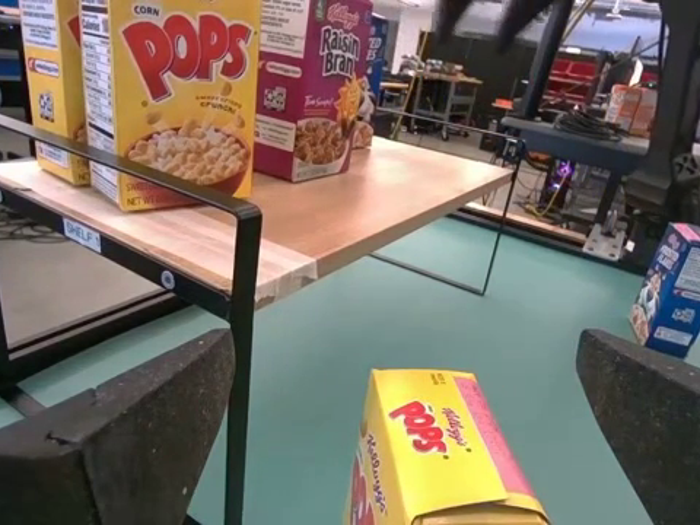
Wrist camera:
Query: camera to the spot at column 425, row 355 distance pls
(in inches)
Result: Roughly 17in.
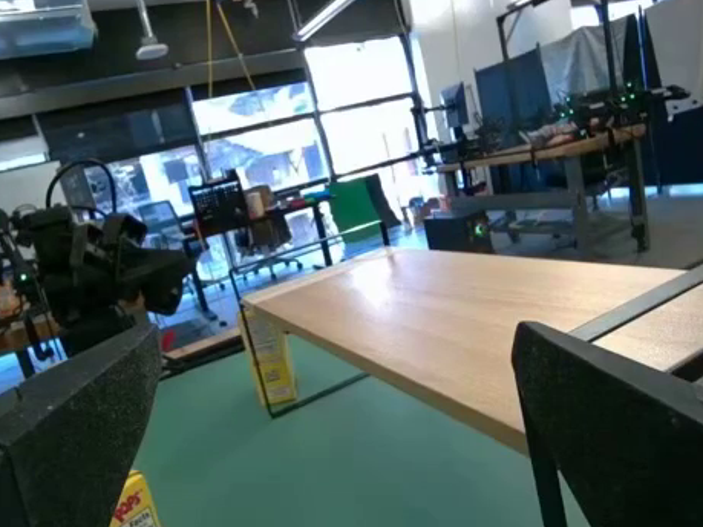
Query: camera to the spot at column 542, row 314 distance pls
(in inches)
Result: Roughly 13in.
